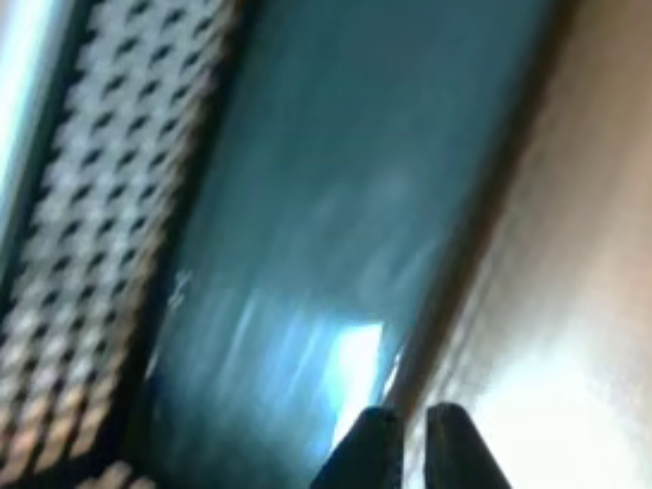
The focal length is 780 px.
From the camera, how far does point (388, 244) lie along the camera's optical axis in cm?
27.1

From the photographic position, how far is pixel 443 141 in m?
0.258

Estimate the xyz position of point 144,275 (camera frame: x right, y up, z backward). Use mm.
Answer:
(-67, -11, -302)

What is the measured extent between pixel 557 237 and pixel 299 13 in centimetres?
12.1

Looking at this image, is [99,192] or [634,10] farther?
[99,192]

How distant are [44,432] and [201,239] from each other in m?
0.087

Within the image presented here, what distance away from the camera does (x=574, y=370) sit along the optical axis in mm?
250

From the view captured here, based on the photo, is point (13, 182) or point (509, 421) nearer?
point (13, 182)

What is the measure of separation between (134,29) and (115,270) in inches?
3.52

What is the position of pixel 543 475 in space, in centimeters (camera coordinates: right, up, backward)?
(7.3, -7.7, -25.9)

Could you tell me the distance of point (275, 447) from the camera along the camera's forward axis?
0.300 metres

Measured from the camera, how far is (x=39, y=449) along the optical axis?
0.962 feet

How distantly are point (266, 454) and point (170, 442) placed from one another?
43 mm

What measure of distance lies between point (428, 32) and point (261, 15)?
65 mm

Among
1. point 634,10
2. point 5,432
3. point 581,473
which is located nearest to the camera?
point 634,10

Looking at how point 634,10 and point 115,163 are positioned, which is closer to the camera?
point 634,10

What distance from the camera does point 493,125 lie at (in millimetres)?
250

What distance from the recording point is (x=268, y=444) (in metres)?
0.302

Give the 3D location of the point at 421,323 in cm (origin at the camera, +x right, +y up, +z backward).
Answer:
(3.4, -2.7, -27.1)

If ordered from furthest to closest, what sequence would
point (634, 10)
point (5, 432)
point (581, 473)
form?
point (5, 432) → point (581, 473) → point (634, 10)

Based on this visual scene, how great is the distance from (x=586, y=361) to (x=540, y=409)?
0.023 meters

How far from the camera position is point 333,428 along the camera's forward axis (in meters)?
0.289

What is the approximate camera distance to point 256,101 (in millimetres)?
287
